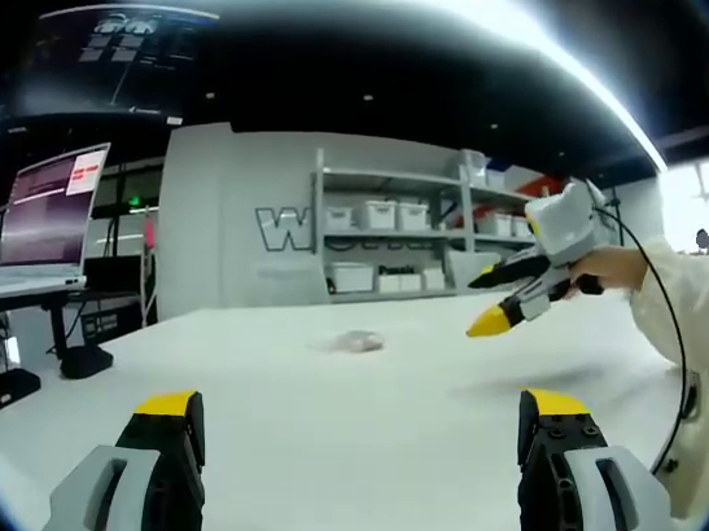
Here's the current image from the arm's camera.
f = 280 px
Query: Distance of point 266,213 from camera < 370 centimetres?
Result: Yes
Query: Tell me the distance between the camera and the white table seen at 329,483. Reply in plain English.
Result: The white table seen at 329,483 lies at roughly 13 centimetres from the camera.
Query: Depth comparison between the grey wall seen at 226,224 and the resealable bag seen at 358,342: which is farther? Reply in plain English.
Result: Of the grey wall seen at 226,224 and the resealable bag seen at 358,342, the camera is farther from the grey wall.
